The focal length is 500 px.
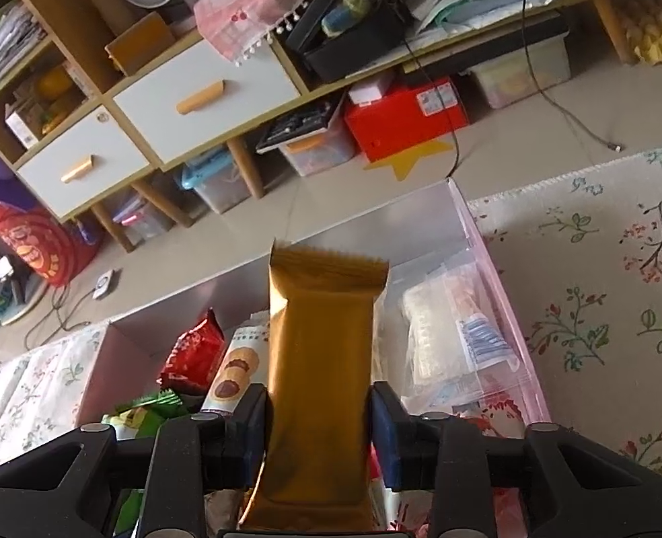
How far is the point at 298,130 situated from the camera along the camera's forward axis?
0.982 metres

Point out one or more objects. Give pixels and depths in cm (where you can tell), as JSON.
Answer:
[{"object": "box", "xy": [492, 294]}, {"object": "gold snack pack", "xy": [324, 368], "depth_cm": 13.4}]

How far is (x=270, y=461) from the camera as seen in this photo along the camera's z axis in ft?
0.393

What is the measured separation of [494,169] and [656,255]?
646mm

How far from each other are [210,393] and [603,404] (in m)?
0.192

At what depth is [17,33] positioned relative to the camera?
0.828m

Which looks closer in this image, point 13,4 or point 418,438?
point 418,438

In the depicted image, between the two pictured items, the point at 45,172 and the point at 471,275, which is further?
the point at 45,172

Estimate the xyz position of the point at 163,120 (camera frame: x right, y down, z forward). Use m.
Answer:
(-0.351, -0.314, 0.989)

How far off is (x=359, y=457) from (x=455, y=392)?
0.075 meters

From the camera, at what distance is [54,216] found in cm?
119.6

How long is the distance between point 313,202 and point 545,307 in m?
0.830

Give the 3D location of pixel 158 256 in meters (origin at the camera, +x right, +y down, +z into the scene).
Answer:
(-0.435, -0.032, 1.219)

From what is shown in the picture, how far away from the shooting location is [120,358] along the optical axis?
12.63 inches

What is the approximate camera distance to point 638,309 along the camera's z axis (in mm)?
204

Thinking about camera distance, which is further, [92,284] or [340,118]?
[92,284]

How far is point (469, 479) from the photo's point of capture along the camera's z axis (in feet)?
0.234

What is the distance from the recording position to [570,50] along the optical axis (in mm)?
941
